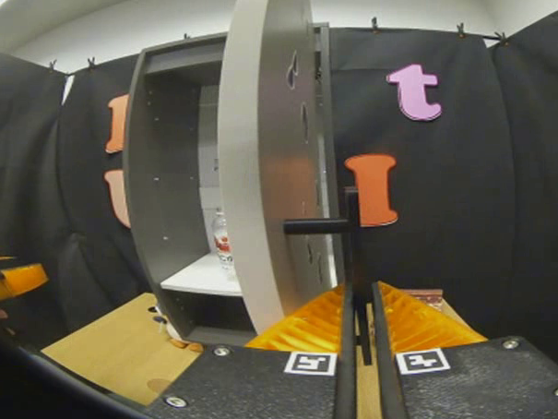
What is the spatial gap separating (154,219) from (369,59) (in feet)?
3.11

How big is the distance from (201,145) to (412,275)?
0.85 meters

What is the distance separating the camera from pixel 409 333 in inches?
3.40

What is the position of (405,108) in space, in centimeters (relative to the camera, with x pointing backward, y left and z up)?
(-90.1, -43.3, 40.1)

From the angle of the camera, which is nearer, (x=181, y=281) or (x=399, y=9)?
(x=181, y=281)

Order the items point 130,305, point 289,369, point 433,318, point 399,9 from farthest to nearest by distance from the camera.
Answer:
1. point 399,9
2. point 130,305
3. point 433,318
4. point 289,369

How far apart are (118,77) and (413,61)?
4.273 feet

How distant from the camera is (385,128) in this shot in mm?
928

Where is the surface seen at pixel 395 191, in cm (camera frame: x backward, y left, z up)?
(-93.6, -39.1, 6.5)

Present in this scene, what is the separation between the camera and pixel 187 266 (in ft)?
2.48

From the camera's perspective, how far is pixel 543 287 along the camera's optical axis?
0.68 meters

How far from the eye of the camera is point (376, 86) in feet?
3.03

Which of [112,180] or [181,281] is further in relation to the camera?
[112,180]

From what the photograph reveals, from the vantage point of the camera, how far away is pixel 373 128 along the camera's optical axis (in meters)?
0.94

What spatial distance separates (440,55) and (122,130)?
134.8 cm

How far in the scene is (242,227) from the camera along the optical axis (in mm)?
105

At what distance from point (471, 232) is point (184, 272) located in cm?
92.5

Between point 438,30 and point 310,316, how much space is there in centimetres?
129.5

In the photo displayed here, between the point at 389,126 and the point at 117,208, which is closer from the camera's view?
the point at 389,126

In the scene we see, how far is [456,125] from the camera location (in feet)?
2.82

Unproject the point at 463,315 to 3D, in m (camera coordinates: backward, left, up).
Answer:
(-0.897, -0.661, -0.491)

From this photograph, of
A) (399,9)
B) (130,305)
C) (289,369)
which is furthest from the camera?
(399,9)

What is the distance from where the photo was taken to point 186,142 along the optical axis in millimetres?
763
